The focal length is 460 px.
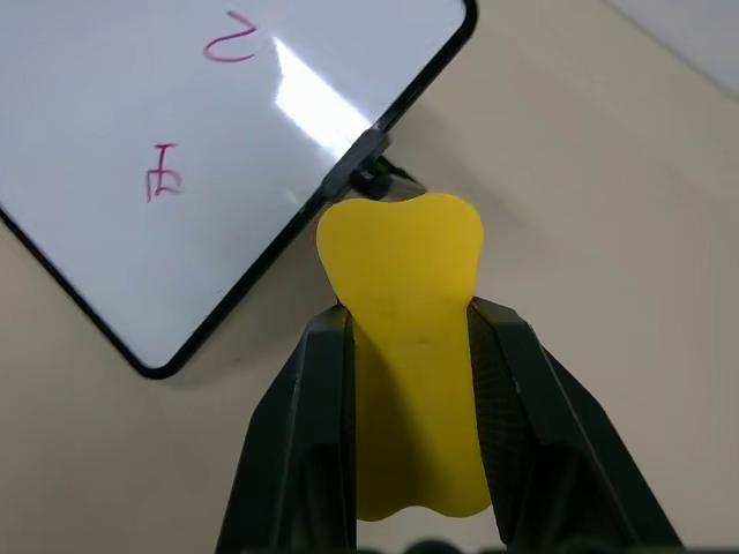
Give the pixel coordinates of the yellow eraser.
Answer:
(405,322)

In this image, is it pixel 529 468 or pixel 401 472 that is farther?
pixel 401 472

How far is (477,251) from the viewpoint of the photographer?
0.096 m

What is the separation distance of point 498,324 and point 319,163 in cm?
12.5

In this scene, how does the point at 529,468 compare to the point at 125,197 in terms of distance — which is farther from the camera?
the point at 125,197

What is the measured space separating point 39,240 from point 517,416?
0.733ft

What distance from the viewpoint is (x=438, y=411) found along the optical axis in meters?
0.092

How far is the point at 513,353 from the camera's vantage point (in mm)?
72

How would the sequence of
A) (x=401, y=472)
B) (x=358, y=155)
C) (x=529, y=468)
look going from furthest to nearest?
(x=358, y=155) > (x=401, y=472) > (x=529, y=468)

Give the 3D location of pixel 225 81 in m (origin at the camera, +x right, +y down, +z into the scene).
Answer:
(-0.058, -0.083, 0.192)

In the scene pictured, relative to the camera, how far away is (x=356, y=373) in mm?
93

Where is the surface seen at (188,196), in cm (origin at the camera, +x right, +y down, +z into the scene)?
(-7.5, -3.4, 19.4)

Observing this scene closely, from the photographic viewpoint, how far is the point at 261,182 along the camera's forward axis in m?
0.189

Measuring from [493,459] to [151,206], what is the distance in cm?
17.7

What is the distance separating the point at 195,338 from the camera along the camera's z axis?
193 millimetres

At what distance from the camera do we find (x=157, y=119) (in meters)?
0.197

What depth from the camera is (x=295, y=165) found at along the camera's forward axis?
18.7cm

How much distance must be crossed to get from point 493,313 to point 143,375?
16.7cm
